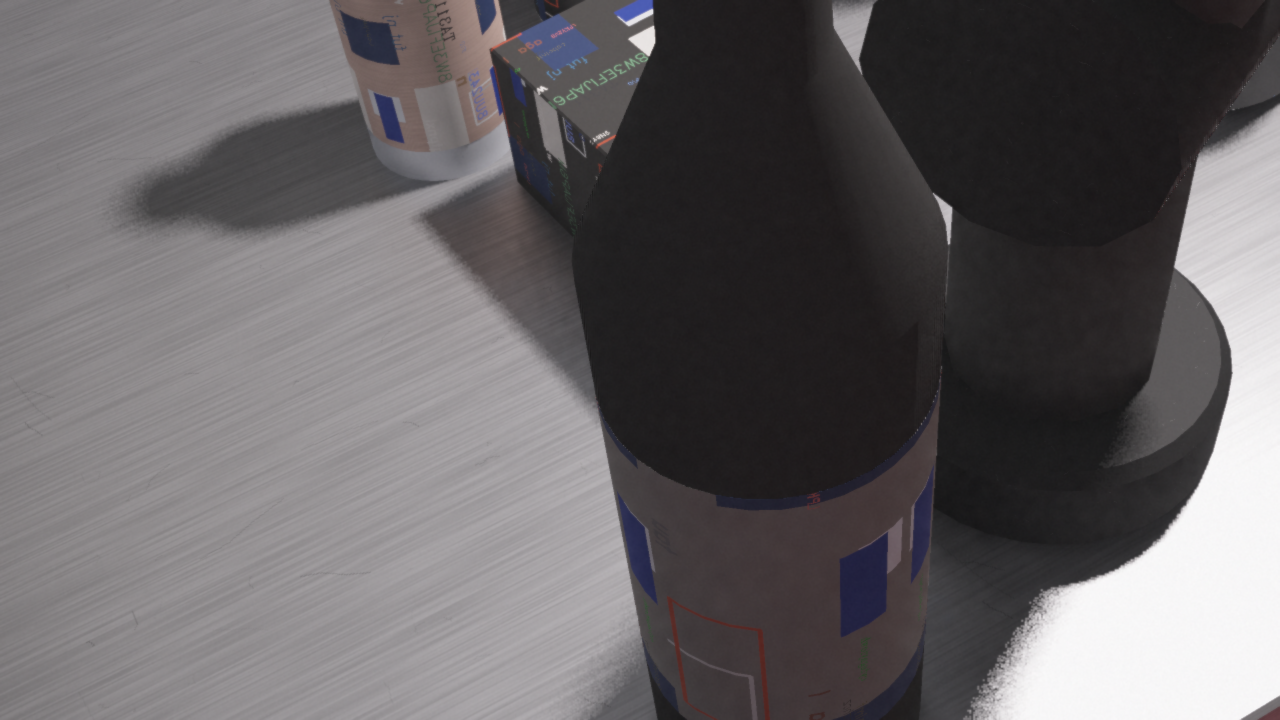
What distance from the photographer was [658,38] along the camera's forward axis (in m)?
0.285

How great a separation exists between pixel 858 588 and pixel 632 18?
27.8 cm

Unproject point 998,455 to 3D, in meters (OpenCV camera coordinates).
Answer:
(0.105, 0.028, 0.475)

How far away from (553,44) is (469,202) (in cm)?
7.8

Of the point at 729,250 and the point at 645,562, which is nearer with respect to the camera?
the point at 729,250

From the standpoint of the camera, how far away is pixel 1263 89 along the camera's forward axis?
59.8cm

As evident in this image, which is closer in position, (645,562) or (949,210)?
(645,562)

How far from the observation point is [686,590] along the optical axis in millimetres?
370

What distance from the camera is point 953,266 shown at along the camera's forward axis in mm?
474

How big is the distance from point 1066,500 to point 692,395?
0.200 metres

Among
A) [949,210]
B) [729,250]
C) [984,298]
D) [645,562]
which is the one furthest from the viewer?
[949,210]

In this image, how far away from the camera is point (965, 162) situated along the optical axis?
405 mm

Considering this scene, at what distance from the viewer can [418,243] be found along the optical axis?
608 mm

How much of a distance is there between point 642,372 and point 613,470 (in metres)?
0.055

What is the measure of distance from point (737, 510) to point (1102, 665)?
0.181 meters

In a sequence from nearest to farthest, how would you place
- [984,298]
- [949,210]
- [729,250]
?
[729,250], [984,298], [949,210]

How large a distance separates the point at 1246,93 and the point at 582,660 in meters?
0.324

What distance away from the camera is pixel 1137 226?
385 mm

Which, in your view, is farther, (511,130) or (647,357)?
(511,130)

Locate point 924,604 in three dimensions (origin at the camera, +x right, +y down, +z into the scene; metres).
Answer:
(0.071, 0.061, 0.409)

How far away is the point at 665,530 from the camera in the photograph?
13.98 inches

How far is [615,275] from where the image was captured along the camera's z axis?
0.311 meters

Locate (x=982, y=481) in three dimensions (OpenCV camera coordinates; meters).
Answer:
(0.100, 0.036, 0.477)
